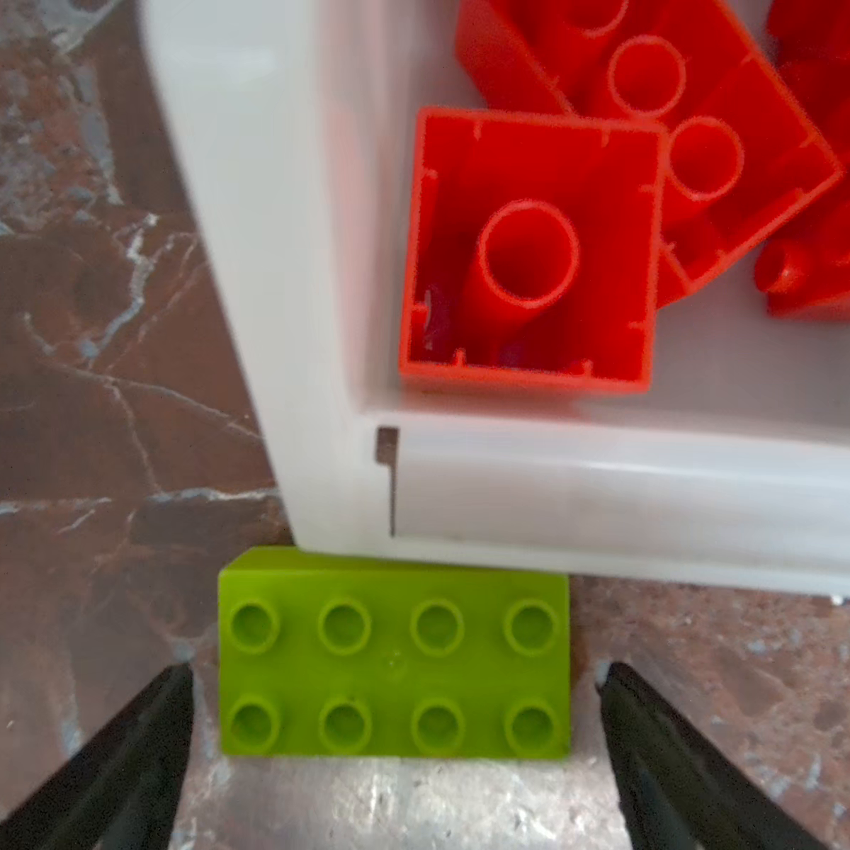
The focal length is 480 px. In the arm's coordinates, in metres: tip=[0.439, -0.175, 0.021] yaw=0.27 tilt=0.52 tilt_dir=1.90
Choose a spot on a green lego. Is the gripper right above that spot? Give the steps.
Green lego: at (394, 650)
Where the gripper would land: (391, 699)
Offset right in the picture ~ 0.000 m
Offset up in the picture ~ 0.012 m
Picture right, in the arm's axes = (cos(yaw), sin(yaw)) = (cos(0.27), sin(0.27)) = (0.964, 0.267)
Picture up, in the arm's axes = (-sin(yaw), cos(yaw)) = (-0.267, 0.964)
Move = offset right * picture right + offset up * picture up = 0.000 * (0.964, 0.267) + 0.012 * (-0.267, 0.964) = (-0.003, 0.012) m
Goal = tip + move = (0.439, -0.175) + (-0.003, 0.012) = (0.436, -0.163) m
Distance to move = sqrt((-0.003)**2 + 0.012**2) = 0.012 m
Lined up (within 0.02 m)? 0.012 < 0.02, so yes
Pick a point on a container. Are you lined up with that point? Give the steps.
Container: at (675, 486)
Where the gripper would land: (391, 699)
Offset right in the picture ~ 0.037 m
Offset up in the picture ~ 0.042 m
Picture right, in the arm's axes = (cos(yaw), sin(yaw)) = (cos(0.27), sin(0.27)) = (0.964, 0.267)
Picture up, in the arm's axes = (-sin(yaw), cos(yaw)) = (-0.267, 0.964)
Move = offset right * picture right + offset up * picture up = 0.037 * (0.964, 0.267) + 0.042 * (-0.267, 0.964) = (0.024, 0.050) m
Goal = tip + move = (0.439, -0.175) + (0.024, 0.050) = (0.463, -0.125) m
Distance to move = sqrt(0.024**2 + 0.050**2) = 0.055 m
Lined up (within 0.02 m)? 0.055 >= 0.02, so no
